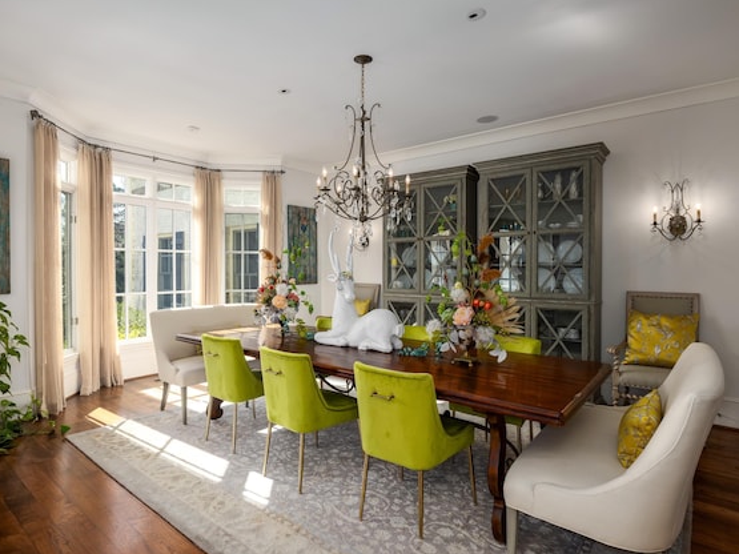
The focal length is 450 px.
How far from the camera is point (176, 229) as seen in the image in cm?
548

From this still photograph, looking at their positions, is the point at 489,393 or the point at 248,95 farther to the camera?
the point at 248,95

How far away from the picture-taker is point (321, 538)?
2137 mm

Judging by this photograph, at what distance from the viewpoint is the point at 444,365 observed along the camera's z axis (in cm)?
264

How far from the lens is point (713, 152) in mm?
3720

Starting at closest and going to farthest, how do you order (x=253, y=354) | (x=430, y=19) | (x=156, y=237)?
(x=430, y=19) → (x=253, y=354) → (x=156, y=237)

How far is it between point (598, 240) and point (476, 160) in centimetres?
162

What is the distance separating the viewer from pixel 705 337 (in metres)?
3.79

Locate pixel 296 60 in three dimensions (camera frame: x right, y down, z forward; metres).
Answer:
(-0.51, -1.51, 3.13)

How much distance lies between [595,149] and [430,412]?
301 centimetres

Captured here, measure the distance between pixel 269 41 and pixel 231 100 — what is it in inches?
46.2

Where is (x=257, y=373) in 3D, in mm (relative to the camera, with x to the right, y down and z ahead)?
(-850, 733, 3400)

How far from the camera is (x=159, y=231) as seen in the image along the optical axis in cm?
531

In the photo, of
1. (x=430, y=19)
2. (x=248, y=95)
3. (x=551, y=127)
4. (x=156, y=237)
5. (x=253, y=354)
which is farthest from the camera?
(x=156, y=237)

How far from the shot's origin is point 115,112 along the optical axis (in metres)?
4.18

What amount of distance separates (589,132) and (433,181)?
5.07 ft

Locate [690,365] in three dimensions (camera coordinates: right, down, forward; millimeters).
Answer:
(1466, 405, 2079)

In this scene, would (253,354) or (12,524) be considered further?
(253,354)

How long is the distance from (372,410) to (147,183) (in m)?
4.35

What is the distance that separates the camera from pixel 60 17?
2.58 metres

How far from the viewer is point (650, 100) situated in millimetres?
3903

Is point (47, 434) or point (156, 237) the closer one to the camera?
point (47, 434)

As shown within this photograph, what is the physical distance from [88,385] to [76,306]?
2.60 ft
